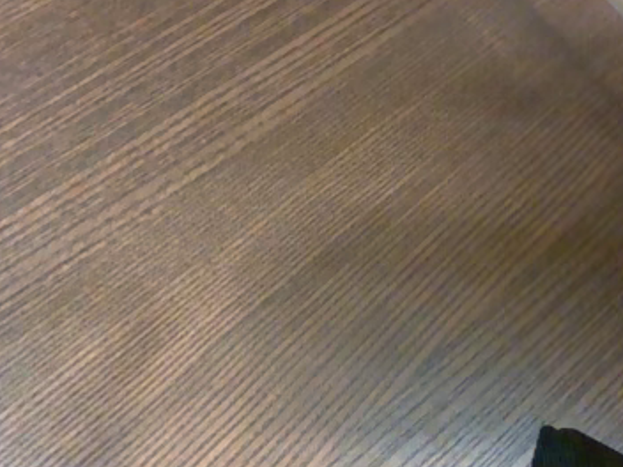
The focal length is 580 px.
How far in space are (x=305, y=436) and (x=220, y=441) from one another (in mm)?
28

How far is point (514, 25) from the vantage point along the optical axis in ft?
0.853

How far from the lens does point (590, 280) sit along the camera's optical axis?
0.230m

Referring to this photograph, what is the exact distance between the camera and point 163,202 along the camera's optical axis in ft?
0.673

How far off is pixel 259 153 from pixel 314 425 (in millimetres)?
101

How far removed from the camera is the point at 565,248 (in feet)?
0.762

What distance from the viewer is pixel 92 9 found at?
0.727 ft

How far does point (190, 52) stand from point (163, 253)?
0.083 meters

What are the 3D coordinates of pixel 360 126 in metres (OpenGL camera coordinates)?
(0.019, 0.042, -0.230)

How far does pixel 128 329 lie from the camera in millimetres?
190

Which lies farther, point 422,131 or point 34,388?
point 422,131

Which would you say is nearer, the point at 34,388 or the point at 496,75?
the point at 34,388

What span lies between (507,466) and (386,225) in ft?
0.310

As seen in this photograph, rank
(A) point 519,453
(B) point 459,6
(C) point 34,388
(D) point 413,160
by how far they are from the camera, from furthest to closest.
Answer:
1. (B) point 459,6
2. (D) point 413,160
3. (A) point 519,453
4. (C) point 34,388

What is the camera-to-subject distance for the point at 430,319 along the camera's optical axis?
21.3 cm

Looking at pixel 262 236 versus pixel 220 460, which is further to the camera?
pixel 262 236

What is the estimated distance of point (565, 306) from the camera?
0.738 feet

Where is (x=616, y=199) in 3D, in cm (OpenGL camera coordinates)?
(12.5, 1.4, -24.4)

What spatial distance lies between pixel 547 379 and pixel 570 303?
32 millimetres

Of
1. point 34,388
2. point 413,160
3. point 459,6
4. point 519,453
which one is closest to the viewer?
point 34,388

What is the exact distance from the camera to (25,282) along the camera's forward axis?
0.188m

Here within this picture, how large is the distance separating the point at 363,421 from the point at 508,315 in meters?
0.069

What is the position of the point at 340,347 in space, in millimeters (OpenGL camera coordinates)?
(10, -40, -203)
